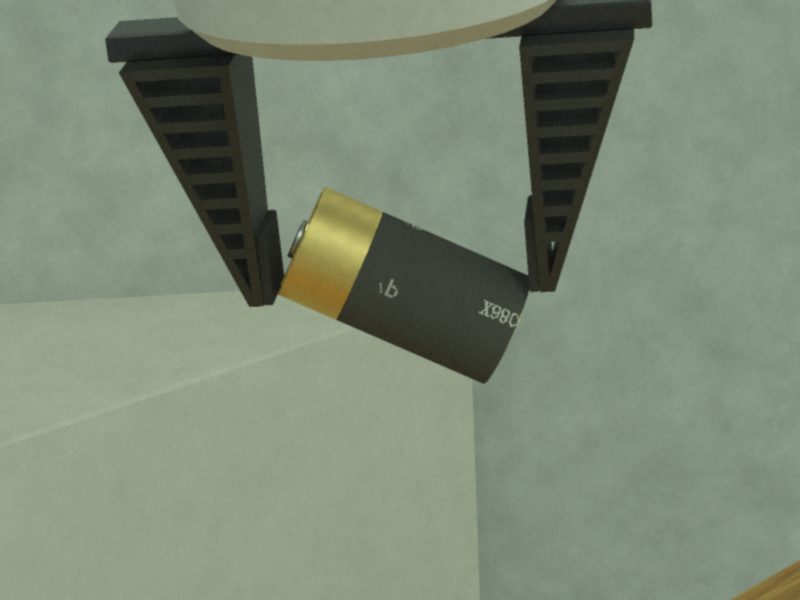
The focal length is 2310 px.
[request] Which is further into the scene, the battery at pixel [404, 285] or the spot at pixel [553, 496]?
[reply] spot at pixel [553, 496]
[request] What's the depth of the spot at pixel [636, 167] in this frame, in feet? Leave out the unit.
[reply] 9.1
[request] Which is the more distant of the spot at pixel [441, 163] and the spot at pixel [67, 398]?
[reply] spot at pixel [441, 163]
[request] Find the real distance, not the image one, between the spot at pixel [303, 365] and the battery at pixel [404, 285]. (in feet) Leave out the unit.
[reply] 6.7
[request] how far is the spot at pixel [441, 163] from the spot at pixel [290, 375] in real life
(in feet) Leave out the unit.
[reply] 1.3
